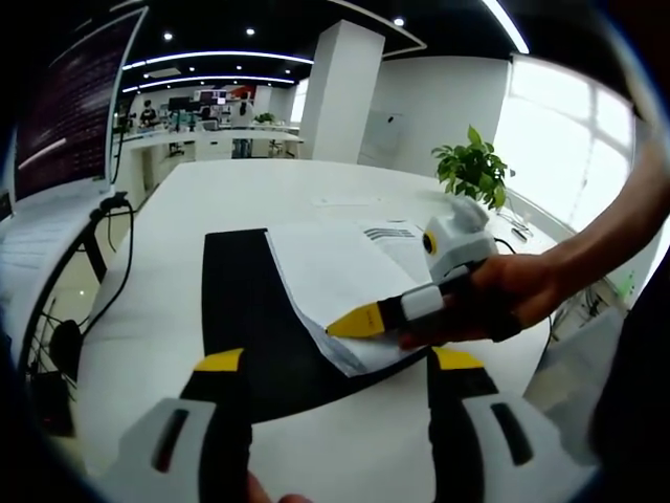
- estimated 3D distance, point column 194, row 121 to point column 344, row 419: 580.7 cm
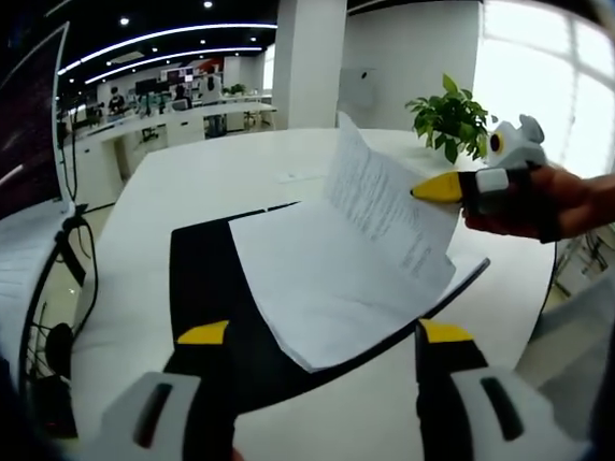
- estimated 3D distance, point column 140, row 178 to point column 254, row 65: 750.8 cm
